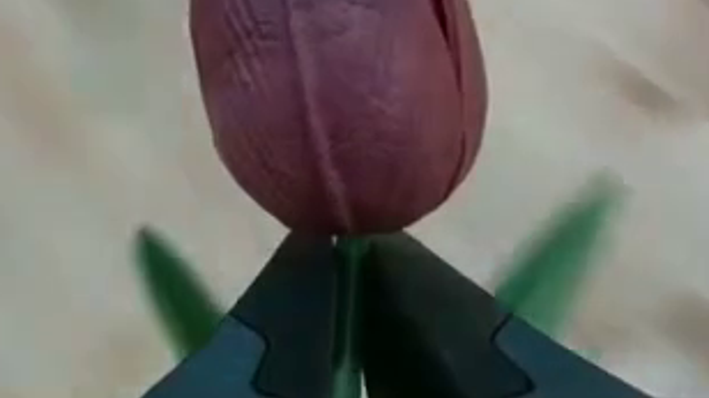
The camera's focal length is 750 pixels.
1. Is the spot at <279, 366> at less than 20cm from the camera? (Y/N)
Y
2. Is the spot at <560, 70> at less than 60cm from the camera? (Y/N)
Y
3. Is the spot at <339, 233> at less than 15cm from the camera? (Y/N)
Y
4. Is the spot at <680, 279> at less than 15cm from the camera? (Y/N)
N
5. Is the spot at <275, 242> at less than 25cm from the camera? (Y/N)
N
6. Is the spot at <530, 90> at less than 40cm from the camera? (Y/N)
Y
